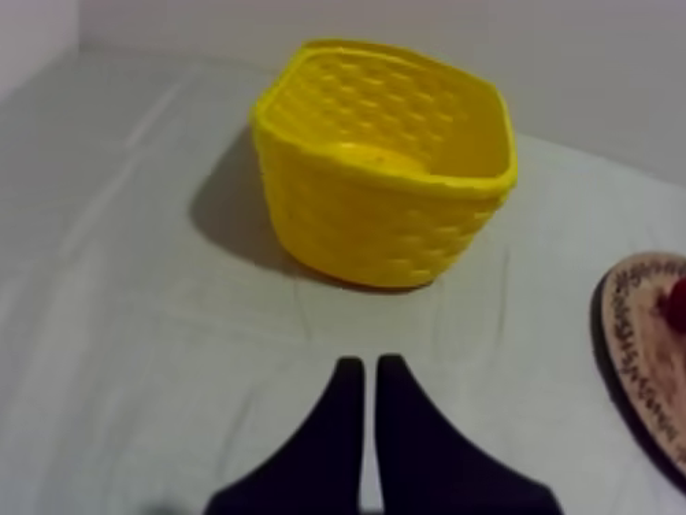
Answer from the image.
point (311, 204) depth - 349 mm.
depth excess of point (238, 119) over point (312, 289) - 162 mm.
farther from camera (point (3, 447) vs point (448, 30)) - Point (448, 30).
